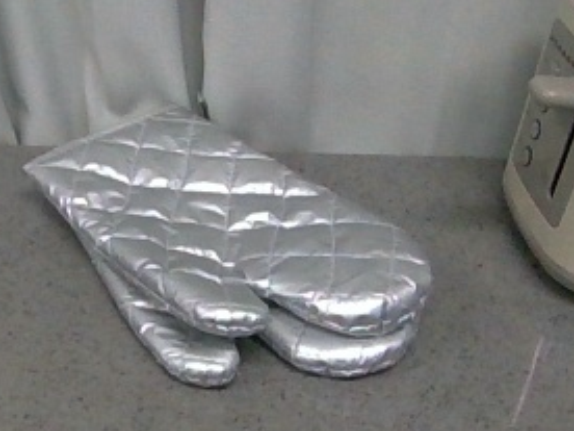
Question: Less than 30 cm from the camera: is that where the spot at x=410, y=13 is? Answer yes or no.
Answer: no

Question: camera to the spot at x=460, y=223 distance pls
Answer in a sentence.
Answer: The spot at x=460, y=223 appears at a camera distance of 64.0 cm.

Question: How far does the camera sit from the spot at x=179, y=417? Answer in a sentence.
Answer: Along the camera's viewing axis, the spot at x=179, y=417 is 45.6 cm out.

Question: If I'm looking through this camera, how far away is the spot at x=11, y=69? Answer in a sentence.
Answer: The distance between the lens and the spot at x=11, y=69 is 63.6 cm.

